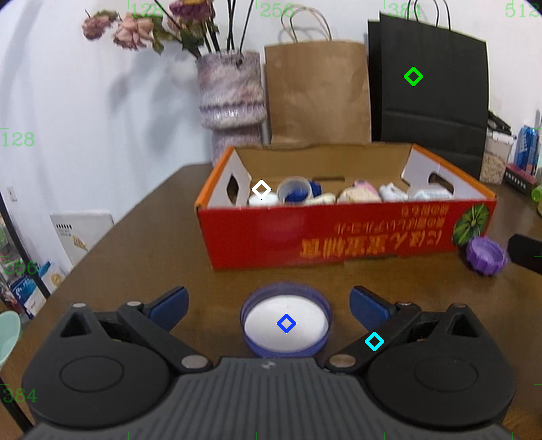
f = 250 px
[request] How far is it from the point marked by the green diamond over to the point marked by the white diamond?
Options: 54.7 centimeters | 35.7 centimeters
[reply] 35.7 centimeters
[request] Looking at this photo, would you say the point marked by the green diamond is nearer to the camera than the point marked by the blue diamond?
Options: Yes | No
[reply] No
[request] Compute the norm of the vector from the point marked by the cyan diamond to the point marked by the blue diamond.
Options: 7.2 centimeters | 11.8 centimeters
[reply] 11.8 centimeters
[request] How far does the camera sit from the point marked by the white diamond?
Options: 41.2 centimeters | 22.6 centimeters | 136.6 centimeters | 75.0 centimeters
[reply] 41.2 centimeters
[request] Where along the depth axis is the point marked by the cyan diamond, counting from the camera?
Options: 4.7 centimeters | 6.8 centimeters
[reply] 6.8 centimeters
